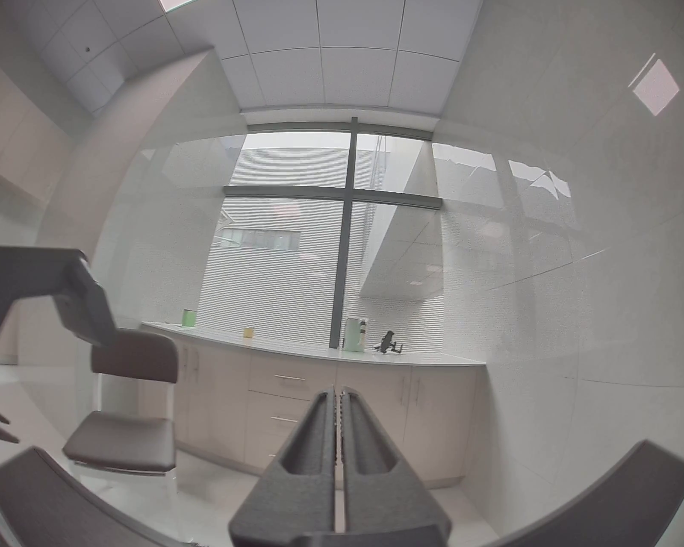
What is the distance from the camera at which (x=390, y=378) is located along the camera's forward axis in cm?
99.6

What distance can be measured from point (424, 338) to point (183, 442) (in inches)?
67.31

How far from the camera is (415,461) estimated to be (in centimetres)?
86.8

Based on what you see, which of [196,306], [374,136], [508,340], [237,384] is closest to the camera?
[508,340]

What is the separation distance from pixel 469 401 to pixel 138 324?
76.15 inches

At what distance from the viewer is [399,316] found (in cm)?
159.6

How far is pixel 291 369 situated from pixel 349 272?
34.09 inches

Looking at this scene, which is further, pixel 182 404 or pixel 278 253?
pixel 278 253

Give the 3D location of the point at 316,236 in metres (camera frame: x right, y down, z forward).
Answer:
(-0.212, -0.304, 1.803)

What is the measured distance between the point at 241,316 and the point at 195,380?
0.698 m

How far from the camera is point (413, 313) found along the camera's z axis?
160.0cm

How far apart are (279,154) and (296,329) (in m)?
1.701

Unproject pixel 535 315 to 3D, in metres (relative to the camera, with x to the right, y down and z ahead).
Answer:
(0.748, 0.159, 0.682)

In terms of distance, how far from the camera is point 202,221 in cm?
163.5

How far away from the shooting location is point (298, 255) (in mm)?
1763

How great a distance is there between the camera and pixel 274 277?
172.2cm

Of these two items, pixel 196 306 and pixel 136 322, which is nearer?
pixel 136 322

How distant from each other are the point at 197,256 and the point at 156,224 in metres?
0.515

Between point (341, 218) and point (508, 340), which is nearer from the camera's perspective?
point (508, 340)

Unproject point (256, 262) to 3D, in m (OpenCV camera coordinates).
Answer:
(-0.705, -0.090, 1.756)

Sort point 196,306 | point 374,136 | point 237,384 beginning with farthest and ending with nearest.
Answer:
1. point 374,136
2. point 196,306
3. point 237,384

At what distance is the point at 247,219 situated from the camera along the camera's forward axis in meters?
1.863

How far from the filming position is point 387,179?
6.405 ft
